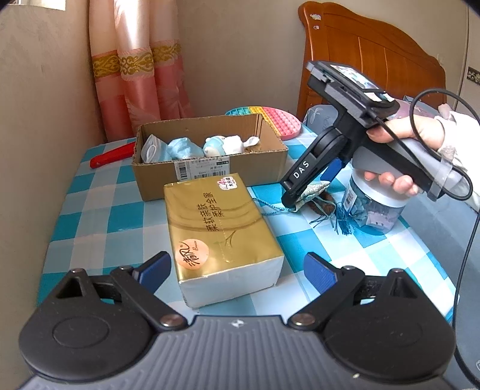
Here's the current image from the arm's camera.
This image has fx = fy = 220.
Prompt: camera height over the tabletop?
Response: The camera is at 22.0 cm.

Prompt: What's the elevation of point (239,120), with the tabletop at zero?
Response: It's 6.0 cm up.

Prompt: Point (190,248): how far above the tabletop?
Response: Its height is 6.2 cm.

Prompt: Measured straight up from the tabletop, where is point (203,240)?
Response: It's 6.2 cm up.

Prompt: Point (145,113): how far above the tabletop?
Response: It's 3.9 cm up.

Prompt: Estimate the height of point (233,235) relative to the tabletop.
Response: Its height is 6.2 cm.

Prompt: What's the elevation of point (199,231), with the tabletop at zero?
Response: Its height is 6.2 cm.

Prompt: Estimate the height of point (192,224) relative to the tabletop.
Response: Its height is 6.2 cm.

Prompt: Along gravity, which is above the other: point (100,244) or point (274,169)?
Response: Point (274,169) is higher.

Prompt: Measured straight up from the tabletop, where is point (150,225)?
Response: It's 0.0 cm up.

